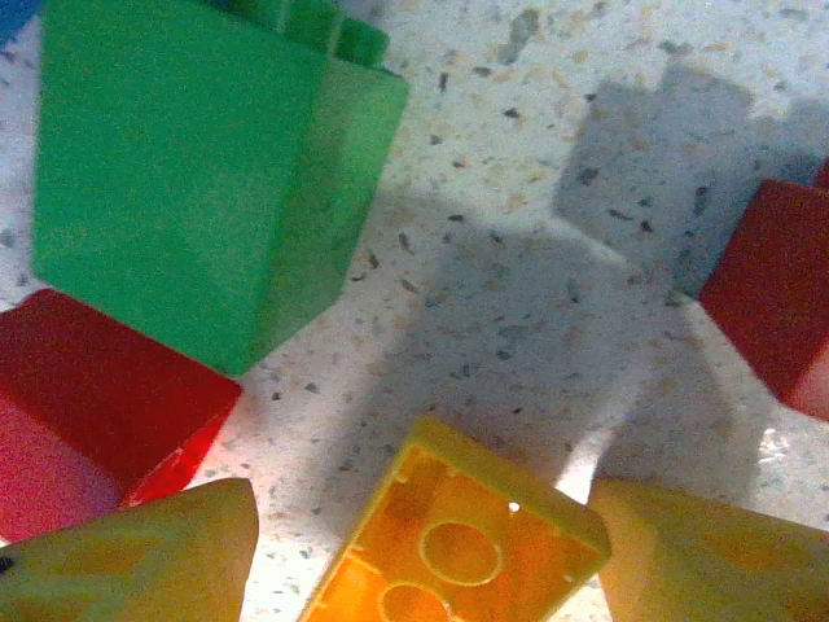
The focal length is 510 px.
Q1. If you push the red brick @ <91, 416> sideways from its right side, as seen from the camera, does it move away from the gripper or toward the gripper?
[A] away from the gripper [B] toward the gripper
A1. [A]

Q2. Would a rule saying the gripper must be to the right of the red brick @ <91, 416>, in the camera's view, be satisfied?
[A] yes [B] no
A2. [A]

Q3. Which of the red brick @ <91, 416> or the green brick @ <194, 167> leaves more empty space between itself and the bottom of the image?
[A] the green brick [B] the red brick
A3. [A]

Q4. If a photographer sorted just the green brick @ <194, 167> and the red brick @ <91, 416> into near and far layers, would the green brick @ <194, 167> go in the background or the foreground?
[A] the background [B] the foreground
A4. [B]

